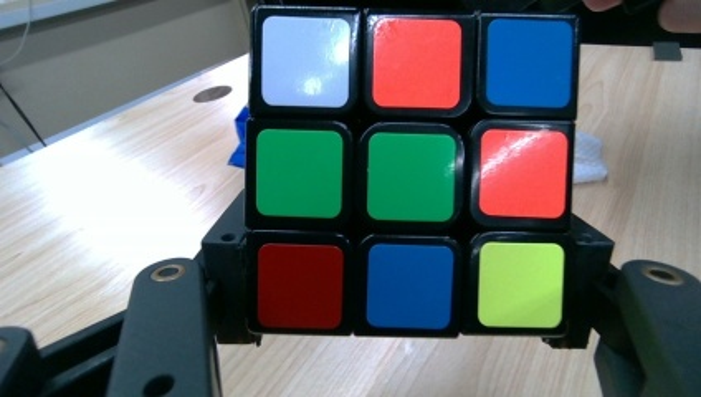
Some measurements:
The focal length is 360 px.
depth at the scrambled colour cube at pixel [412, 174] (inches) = 2.7
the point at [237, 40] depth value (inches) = 68.9
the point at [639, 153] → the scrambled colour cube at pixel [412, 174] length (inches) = 9.9
